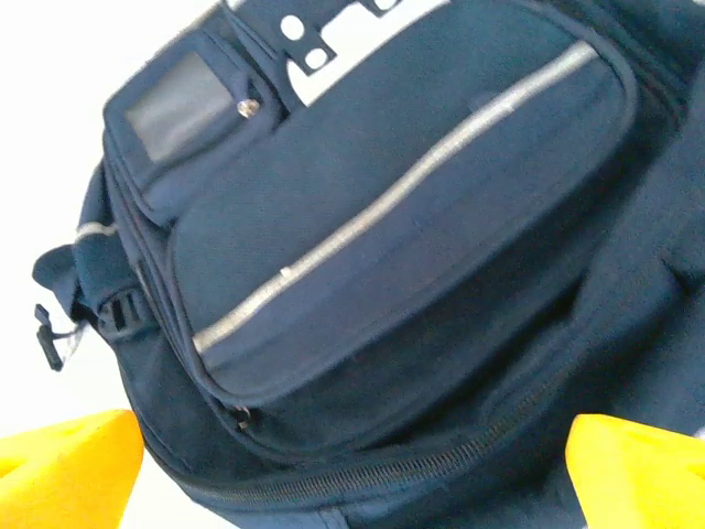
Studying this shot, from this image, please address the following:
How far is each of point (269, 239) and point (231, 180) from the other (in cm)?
5.8

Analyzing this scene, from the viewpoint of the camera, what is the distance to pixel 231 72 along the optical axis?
0.326 m

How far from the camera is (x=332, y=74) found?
10.87 inches

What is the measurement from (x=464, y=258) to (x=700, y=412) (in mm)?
88

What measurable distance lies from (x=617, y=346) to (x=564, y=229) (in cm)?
5.1

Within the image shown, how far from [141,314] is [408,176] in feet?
0.597

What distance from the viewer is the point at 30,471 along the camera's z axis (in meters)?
0.066

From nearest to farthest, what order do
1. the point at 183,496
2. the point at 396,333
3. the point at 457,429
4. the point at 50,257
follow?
the point at 457,429 < the point at 396,333 < the point at 183,496 < the point at 50,257

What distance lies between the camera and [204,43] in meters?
0.349

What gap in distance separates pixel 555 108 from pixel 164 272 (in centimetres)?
22.6

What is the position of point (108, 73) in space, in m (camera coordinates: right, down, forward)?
(-0.233, -0.186, 0.410)

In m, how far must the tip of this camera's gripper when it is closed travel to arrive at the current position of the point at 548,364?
0.074

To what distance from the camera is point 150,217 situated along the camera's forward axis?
29.1 cm

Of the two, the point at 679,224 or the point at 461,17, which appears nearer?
the point at 679,224

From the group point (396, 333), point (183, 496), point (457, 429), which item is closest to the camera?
point (457, 429)

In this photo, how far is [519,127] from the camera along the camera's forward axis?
18.3 cm

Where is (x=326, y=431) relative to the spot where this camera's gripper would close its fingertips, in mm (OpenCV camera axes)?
(-11, 33, 89)

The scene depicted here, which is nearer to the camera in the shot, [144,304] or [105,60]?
[144,304]

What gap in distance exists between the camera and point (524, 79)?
0.645 ft

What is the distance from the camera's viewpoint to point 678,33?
0.204m

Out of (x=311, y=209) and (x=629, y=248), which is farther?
(x=311, y=209)

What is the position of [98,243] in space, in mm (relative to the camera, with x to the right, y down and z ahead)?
(-183, -18, 311)

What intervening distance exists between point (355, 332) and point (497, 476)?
0.074 meters

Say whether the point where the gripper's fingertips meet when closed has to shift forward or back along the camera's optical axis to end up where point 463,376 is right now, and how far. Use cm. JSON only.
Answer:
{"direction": "forward", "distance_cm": 7.1}

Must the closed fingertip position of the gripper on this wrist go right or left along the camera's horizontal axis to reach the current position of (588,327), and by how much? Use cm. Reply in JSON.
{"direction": "right", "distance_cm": 7.2}

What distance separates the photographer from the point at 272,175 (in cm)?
24.8

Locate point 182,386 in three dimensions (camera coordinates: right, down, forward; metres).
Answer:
(-0.090, 0.062, 0.228)
